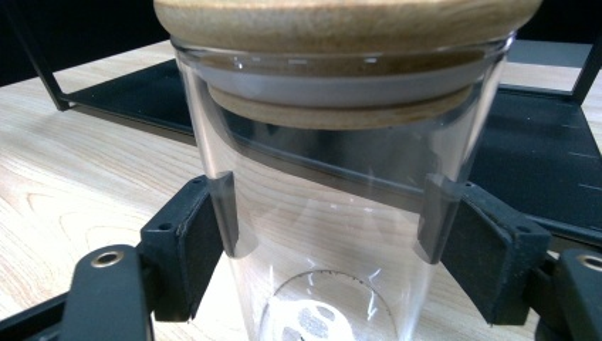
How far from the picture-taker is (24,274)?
16.3 centimetres

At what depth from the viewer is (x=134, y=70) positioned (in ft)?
1.574

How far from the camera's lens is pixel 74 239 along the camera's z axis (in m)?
0.183

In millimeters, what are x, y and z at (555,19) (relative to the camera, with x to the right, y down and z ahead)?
(1268, -750, 1524)

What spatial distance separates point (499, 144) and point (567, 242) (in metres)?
0.083

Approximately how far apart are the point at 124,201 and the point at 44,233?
0.152 ft

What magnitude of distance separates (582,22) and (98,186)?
2095 mm

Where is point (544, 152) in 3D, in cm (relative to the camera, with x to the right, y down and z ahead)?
(16.8, -1.2, 21.0)

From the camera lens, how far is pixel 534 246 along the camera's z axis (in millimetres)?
65

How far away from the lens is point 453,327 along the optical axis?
0.427ft

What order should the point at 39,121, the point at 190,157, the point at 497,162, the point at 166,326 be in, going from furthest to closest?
the point at 39,121 → the point at 190,157 → the point at 497,162 → the point at 166,326

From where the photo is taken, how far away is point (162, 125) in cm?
27.8

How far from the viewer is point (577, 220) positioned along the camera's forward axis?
0.514 feet

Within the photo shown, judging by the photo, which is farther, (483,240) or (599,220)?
(599,220)

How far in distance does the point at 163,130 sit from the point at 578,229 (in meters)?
0.313

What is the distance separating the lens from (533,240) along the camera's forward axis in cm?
6.4

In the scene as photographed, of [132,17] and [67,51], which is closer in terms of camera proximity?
[67,51]
